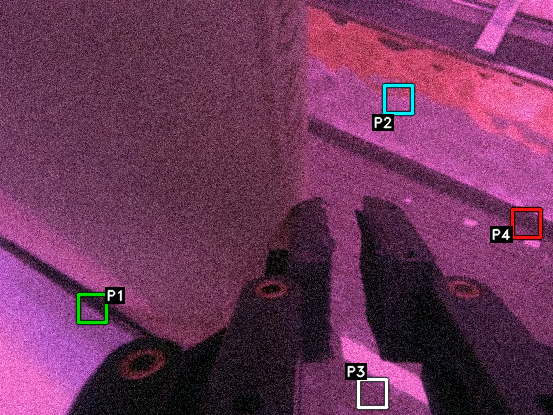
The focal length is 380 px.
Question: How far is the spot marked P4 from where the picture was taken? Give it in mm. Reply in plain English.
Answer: Around 187 mm.

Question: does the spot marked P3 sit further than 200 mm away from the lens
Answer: No.

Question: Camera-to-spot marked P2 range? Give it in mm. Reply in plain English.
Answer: That's 187 mm.

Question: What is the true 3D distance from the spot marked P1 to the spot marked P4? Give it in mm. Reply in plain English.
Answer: They're about 223 mm apart.

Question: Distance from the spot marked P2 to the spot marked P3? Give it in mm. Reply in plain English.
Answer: Around 139 mm.

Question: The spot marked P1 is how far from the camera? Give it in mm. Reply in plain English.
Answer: Around 187 mm.

